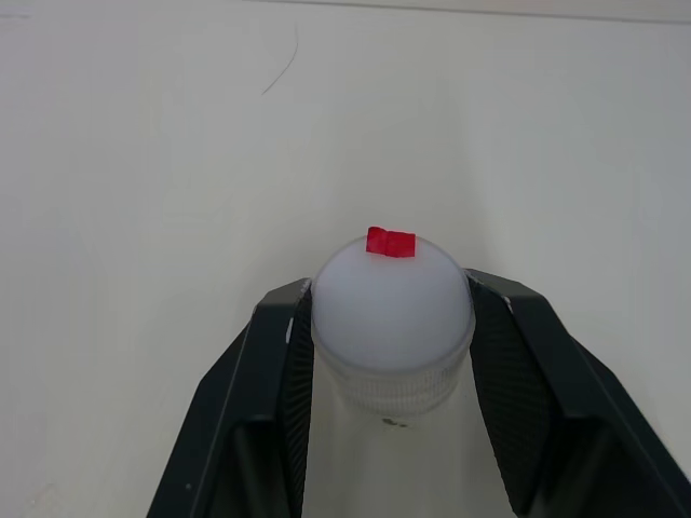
The white cap located at (391, 303) appears at a camera distance of eight centimetres.
Comparing how far point (373, 287) and point (228, 302) are from the camera, the farther is point (228, 302).
Of point (183, 299) and point (368, 394), the lower depth value goes to point (368, 394).
Measured in 3D, the distance from the white cap located at (391, 303) to point (522, 500) is four centimetres.
